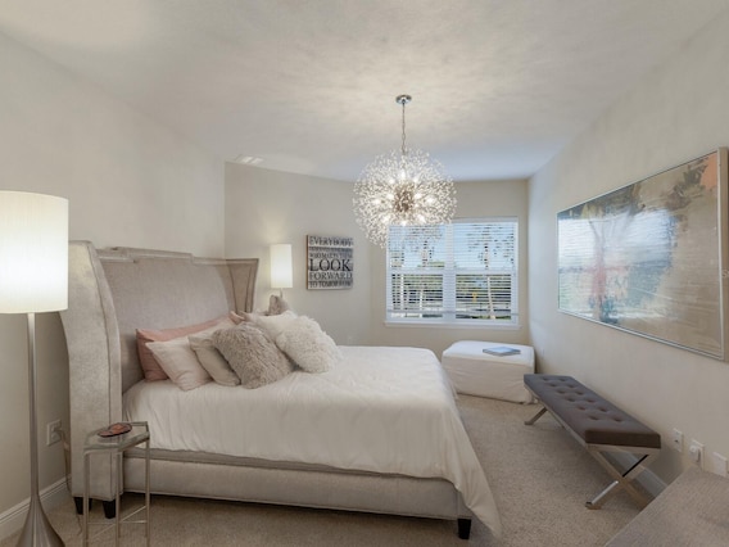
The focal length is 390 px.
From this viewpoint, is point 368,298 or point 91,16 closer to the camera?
point 91,16

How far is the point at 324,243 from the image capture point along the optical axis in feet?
17.0

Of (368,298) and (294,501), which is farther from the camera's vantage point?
(368,298)

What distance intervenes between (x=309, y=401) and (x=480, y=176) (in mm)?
4018

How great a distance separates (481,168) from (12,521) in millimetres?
5001

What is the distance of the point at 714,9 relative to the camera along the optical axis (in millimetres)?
1901

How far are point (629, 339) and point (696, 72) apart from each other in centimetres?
165

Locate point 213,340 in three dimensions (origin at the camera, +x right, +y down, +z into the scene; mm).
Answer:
(-965, 429, 2506)

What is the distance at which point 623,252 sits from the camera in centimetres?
278

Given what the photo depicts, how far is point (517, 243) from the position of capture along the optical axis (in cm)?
544

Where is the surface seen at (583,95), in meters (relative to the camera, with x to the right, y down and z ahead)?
(1.55, -1.26, 2.82)

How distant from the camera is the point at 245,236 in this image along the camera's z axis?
4586 mm

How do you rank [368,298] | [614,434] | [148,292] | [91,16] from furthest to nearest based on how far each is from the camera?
[368,298], [148,292], [614,434], [91,16]

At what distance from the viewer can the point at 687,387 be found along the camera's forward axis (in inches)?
86.1

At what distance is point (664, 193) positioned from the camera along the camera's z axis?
2.34 metres

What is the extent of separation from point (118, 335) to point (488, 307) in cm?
456

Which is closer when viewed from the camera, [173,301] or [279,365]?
[279,365]

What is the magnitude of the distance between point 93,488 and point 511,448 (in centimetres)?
284

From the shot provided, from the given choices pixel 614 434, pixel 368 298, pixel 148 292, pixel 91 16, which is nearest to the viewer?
pixel 91 16

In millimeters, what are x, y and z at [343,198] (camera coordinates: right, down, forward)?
(-295, -1028, 5395)

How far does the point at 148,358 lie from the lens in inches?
98.8

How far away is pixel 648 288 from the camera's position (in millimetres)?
2478

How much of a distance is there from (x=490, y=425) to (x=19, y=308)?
3.47 m
